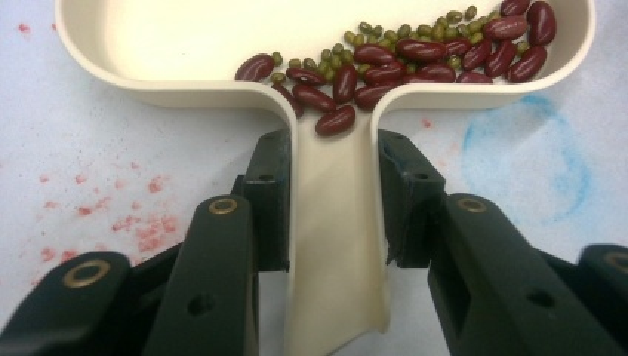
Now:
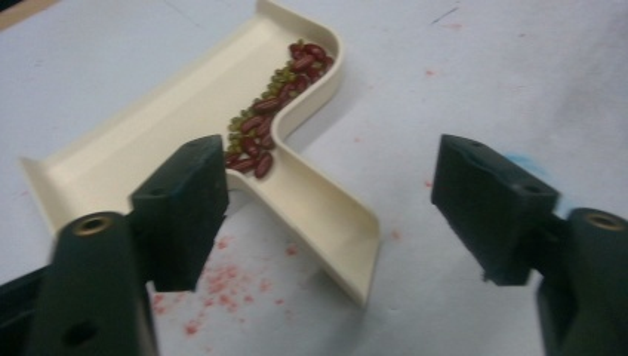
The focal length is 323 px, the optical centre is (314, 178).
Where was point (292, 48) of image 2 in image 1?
out of view
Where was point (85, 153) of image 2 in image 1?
out of view
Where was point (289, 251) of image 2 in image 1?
hidden
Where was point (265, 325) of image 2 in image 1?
hidden
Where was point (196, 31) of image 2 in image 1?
out of view
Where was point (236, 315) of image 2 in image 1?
hidden
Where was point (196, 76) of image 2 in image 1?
out of view
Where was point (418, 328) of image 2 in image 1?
[397, 300]
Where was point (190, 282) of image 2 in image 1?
on the gripper
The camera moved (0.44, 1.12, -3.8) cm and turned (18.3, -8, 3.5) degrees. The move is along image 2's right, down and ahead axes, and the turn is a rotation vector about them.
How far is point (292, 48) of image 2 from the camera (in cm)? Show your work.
Match in image 1: out of view, so can't triangulate
Estimated depth ≈ 20.1 cm
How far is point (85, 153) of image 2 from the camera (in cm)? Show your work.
Match in image 1: out of view, so can't triangulate
Estimated depth ≈ 19.1 cm
